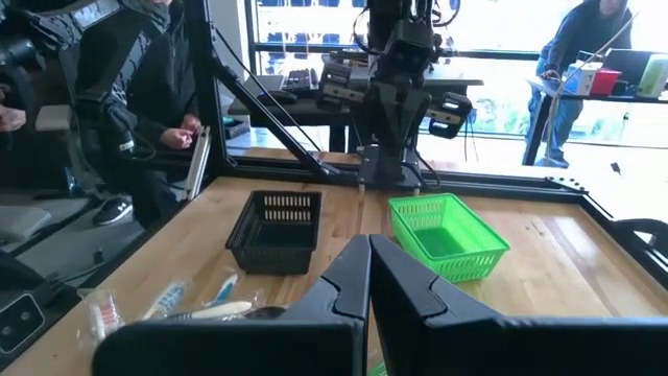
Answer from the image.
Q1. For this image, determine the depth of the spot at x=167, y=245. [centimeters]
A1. roughly 48.9 cm

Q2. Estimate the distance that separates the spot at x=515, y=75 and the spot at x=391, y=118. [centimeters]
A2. roughly 339.0 cm

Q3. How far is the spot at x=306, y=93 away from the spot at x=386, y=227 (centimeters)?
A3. roughly 67.1 cm

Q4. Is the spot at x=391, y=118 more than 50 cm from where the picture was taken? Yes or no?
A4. no

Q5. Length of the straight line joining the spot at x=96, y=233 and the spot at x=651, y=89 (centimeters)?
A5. roughly 328.2 cm

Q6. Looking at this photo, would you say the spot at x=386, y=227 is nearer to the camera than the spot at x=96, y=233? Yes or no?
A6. yes

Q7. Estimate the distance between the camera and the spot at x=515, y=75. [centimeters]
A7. roughly 318.5 cm

